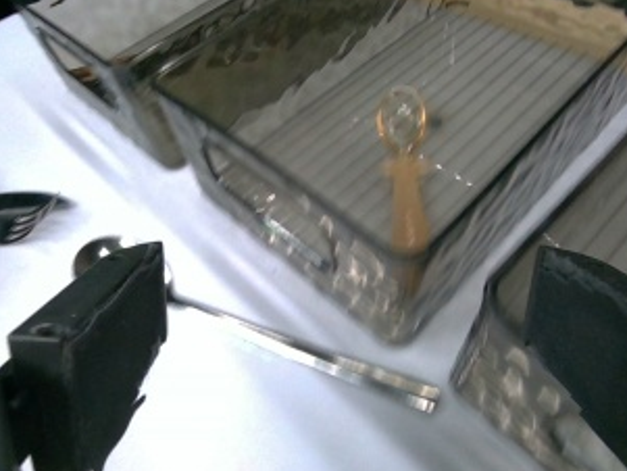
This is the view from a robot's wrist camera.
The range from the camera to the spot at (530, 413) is 146 millimeters.
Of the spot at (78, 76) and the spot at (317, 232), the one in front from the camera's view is the spot at (317, 232).
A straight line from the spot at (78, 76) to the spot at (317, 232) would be 226 millimeters long.
